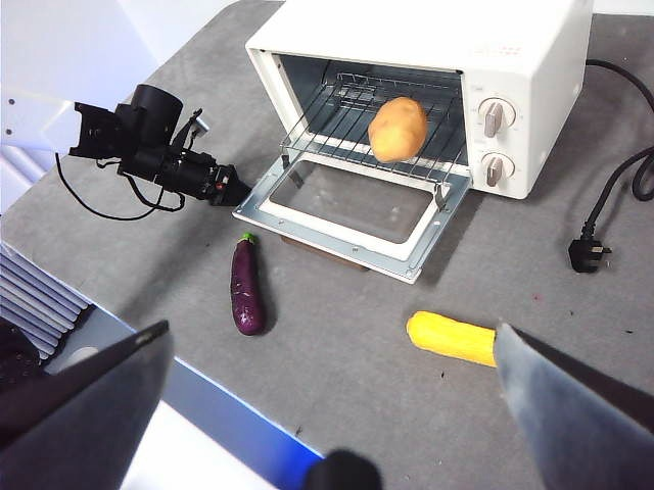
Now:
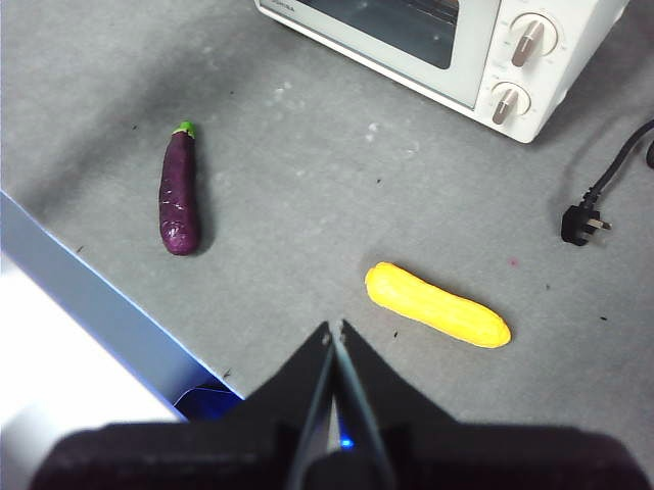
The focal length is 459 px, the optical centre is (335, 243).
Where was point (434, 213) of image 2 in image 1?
[458, 268]
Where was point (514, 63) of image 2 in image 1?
[487, 136]
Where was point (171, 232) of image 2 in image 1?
[242, 315]
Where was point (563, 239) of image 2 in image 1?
[576, 270]
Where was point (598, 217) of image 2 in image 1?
[599, 245]
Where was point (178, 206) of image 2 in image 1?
[246, 294]
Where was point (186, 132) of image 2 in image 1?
[248, 240]
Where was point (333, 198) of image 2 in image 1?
[371, 270]
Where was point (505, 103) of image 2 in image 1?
[492, 168]
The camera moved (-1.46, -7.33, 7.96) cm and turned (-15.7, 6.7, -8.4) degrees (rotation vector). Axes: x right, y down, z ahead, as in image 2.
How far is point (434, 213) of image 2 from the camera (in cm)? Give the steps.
Match in image 1: (458, 268)
Lens distortion: small
With the camera's turn undone = (458, 268) rotated by (15.7, -6.7, 8.4) degrees = (408, 156)
Shift in y = 156 − 213 = -57 px
Pixels from centre = 156 − 243 = -87 px
Depth = (focal length × move down − pixels from centre × move ahead) ÷ shift = (459 × (-7.33) − (-87) × 7.96) ÷ (-57) = (-3364.47 − (-692.52)) ÷ (-57) = -2671.95 ÷ (-57) = 46.9 cm
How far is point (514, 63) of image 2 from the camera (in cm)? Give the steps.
Match in image 1: (487, 136)
Lens distortion: small
With the camera's turn undone = (487, 136) rotated by (15.7, -6.7, 8.4) degrees = (466, 20)
Shift in x = 466 − 514 = -48 px
Pixels from centre = 466 − 335 = 131 px
Depth = (focal length × move right − pixels from centre × move ahead) ÷ shift = (459 × (-1.46) − 131 × 7.96) ÷ (-48) = (-670.14 − 1042.76) ÷ (-48) = -1712.9 ÷ (-48) = 35.7 cm
